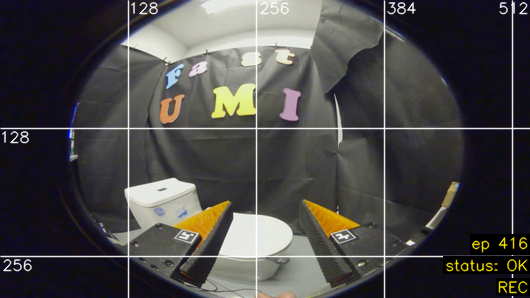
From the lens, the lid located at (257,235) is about 40.9 cm away.
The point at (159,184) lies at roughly 49.0 cm from the camera.
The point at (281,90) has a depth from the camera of 100.6 cm.
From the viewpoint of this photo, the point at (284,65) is 97.9 cm away.
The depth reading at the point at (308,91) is 100.6 cm.
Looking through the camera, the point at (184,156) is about 102.8 cm away.
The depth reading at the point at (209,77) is 97.4 cm.
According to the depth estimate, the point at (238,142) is 102.0 cm from the camera.
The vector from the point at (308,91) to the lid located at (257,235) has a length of 119.5 cm.
